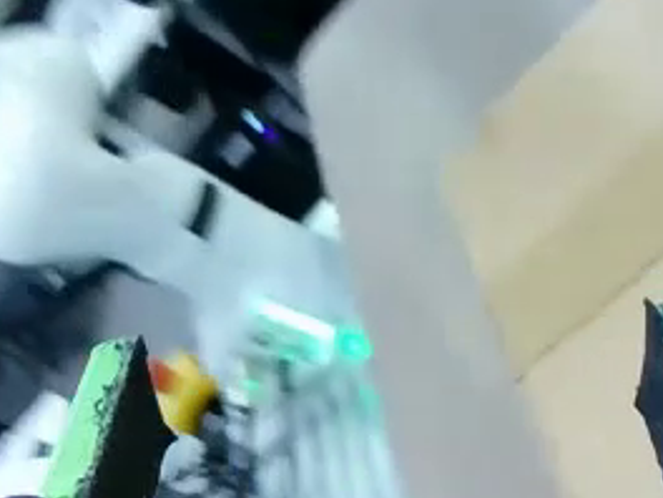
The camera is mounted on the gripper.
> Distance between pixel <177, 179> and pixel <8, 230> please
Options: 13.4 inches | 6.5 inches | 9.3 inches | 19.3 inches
6.5 inches
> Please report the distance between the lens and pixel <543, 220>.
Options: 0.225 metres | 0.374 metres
0.374 metres
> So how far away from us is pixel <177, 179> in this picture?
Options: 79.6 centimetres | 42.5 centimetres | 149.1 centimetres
79.6 centimetres
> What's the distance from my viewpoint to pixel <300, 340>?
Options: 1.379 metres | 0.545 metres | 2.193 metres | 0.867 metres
0.867 metres
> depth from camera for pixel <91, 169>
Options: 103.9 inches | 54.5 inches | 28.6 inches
28.6 inches
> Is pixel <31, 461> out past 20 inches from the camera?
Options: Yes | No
Yes
